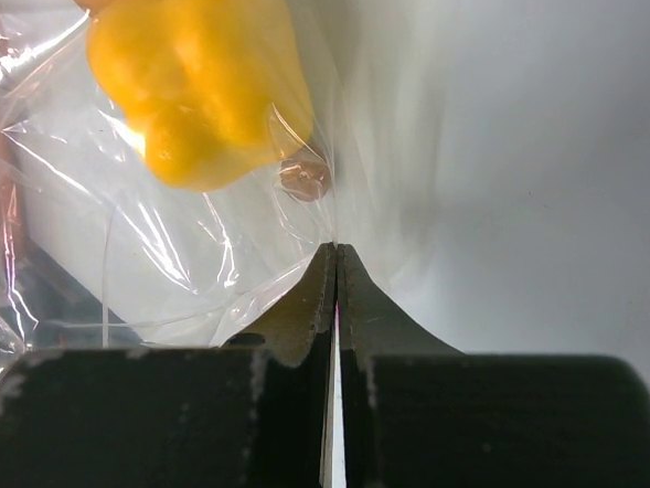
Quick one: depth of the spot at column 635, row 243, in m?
About 0.141 m
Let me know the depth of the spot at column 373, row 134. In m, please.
About 0.202 m
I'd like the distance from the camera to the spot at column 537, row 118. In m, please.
About 0.152 m
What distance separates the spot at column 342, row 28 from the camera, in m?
About 0.191 m
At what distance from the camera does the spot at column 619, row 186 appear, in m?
About 0.140 m
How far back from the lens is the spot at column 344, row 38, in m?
About 0.193 m
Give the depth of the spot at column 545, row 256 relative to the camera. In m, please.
About 0.160 m
